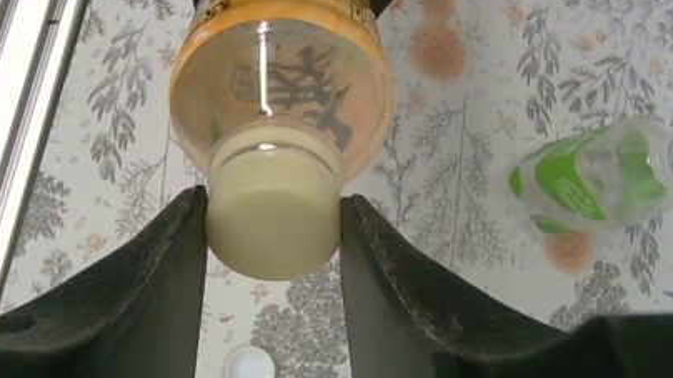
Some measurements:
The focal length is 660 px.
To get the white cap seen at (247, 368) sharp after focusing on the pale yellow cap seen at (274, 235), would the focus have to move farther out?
yes
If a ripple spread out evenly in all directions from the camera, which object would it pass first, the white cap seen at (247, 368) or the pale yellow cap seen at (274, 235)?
the pale yellow cap
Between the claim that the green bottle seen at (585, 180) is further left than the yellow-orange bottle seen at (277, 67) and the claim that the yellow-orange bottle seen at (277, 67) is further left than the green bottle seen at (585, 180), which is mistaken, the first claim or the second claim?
the first claim
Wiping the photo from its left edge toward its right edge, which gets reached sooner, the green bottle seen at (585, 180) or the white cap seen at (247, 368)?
the white cap
